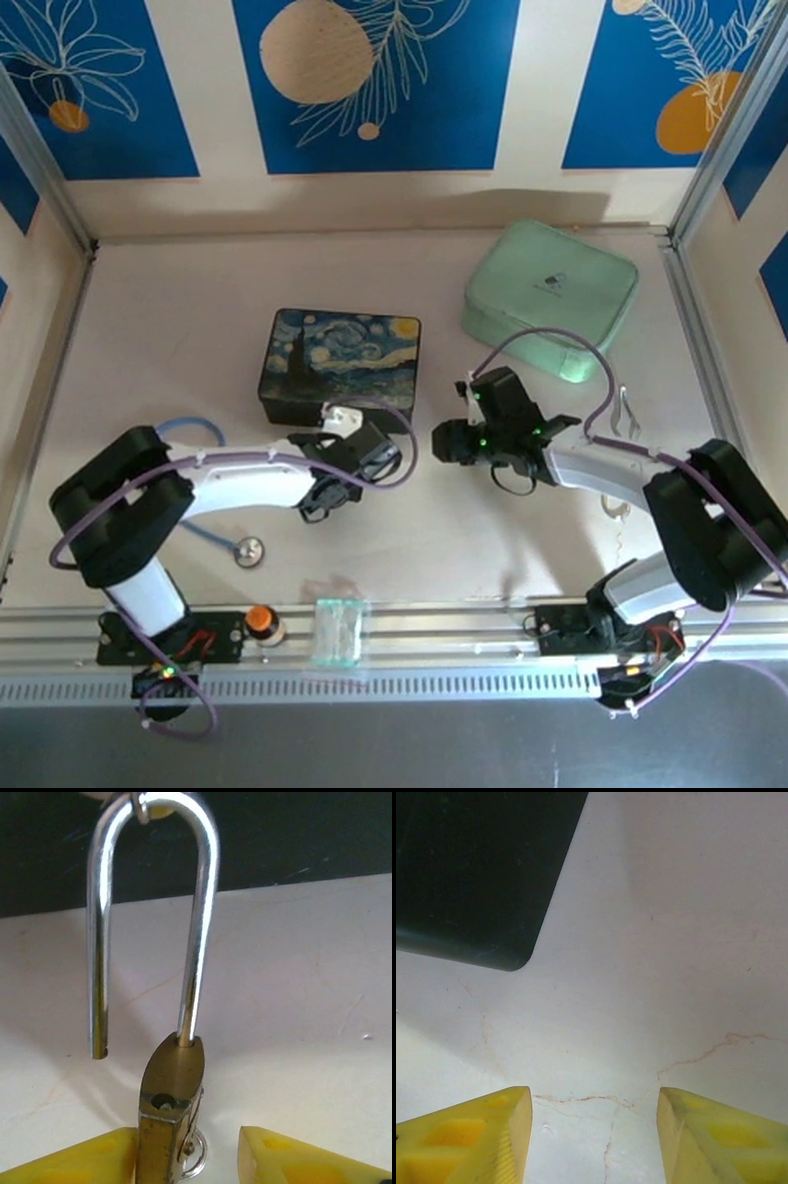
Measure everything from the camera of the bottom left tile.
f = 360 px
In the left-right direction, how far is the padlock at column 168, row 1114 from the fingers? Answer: 0.4 centimeters to the left.
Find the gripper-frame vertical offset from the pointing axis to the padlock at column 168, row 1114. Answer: 2.0 centimeters up.
